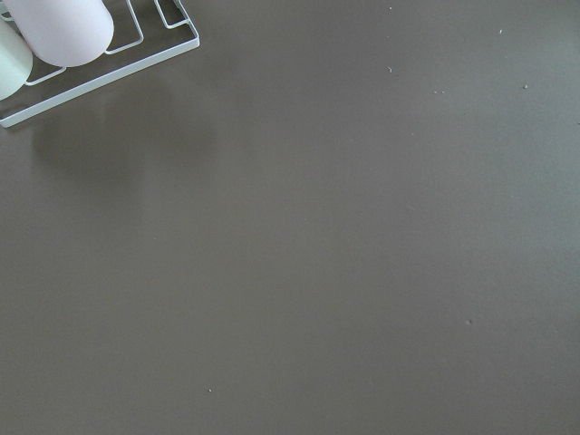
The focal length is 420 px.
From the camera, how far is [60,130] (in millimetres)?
438

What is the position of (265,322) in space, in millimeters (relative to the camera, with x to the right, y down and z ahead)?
(-25, 102, 422)

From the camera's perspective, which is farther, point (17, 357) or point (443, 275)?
point (443, 275)

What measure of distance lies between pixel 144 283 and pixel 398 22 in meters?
0.426

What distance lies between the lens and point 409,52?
512 millimetres

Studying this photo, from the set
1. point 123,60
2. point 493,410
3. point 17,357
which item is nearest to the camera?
point 17,357

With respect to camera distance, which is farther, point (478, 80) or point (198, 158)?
point (478, 80)

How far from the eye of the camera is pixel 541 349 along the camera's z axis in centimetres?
45.2

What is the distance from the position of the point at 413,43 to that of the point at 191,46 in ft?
0.874

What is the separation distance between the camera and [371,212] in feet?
1.514

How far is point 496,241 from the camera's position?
0.472 metres

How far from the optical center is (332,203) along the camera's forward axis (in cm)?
45.8

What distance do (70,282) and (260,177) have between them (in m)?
0.215

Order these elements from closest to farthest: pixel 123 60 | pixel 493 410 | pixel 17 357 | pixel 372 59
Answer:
pixel 17 357, pixel 493 410, pixel 123 60, pixel 372 59

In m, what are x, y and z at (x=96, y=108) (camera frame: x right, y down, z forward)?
(-0.206, -0.119, 0.448)

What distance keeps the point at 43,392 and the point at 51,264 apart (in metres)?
0.118

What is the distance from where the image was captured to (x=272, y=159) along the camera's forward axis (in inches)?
18.13

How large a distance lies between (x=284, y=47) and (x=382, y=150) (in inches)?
6.57

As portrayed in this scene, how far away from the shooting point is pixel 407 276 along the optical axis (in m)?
0.451

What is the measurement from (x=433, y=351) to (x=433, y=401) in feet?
0.159

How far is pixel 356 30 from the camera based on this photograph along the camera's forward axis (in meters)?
0.510

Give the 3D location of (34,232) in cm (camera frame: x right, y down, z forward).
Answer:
(-25.1, 1.2, 41.3)

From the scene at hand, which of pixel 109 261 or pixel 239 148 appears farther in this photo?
pixel 239 148
